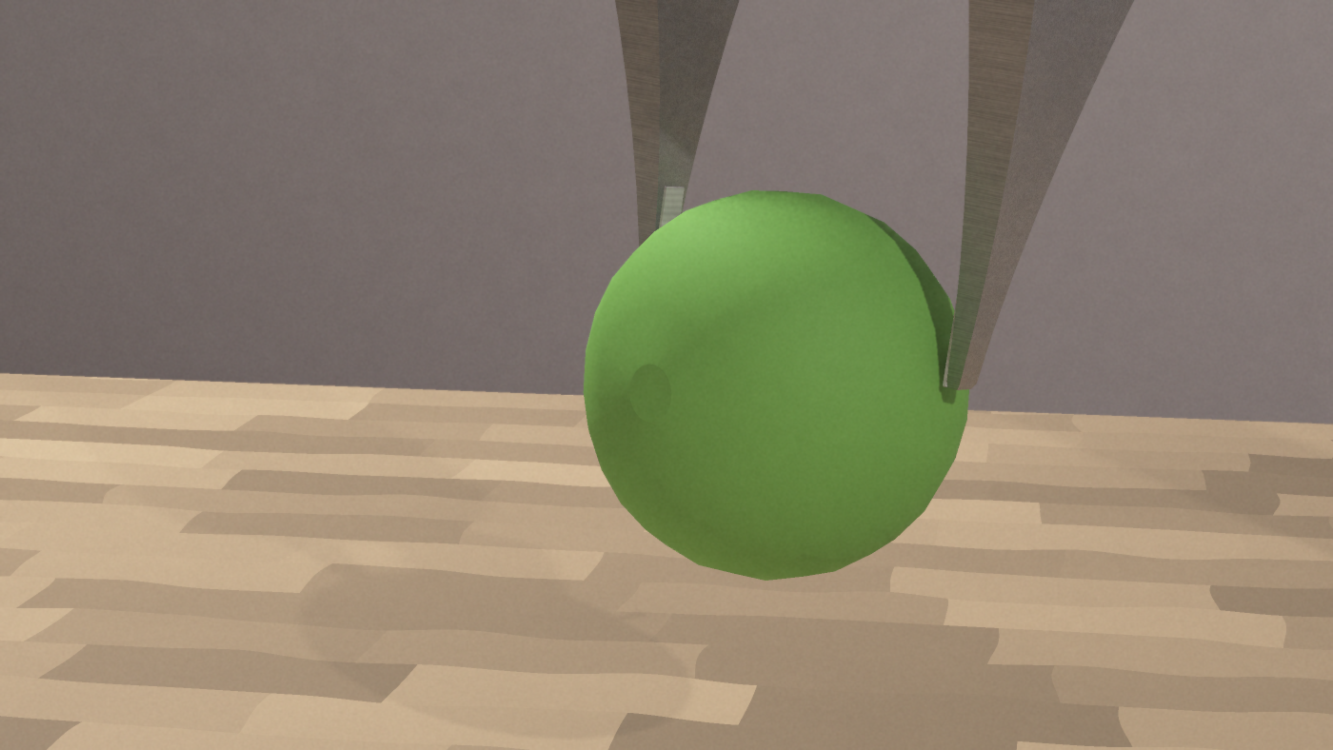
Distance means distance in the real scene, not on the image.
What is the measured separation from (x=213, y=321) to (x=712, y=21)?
326.1 centimetres

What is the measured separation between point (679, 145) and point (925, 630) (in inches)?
6.95

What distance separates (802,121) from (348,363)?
0.851 metres

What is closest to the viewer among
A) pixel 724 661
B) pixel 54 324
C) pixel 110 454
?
pixel 724 661

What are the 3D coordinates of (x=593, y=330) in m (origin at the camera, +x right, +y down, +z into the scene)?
(-0.014, -0.009, 0.452)

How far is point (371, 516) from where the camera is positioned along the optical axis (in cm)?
70.9

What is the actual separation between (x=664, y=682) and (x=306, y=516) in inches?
7.41

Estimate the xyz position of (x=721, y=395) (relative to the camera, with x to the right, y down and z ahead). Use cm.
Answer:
(1.0, 0.4, 42.4)

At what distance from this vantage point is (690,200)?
10.677ft

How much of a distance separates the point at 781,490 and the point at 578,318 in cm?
294.8

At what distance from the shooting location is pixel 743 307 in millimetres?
425

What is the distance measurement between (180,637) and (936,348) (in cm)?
24.7

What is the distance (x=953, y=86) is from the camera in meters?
3.055

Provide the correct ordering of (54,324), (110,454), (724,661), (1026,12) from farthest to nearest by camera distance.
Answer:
(54,324)
(110,454)
(724,661)
(1026,12)

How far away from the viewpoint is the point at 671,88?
0.476 m

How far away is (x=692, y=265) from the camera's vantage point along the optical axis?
43.4 centimetres

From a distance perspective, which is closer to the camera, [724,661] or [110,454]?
[724,661]

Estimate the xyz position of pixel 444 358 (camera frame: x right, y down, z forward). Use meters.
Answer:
(-0.335, -0.025, 3.483)

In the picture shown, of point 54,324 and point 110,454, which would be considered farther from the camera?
point 54,324

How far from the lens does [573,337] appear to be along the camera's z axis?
3.378 m

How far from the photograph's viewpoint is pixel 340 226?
138.65 inches

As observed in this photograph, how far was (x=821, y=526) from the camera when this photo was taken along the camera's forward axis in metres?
0.432
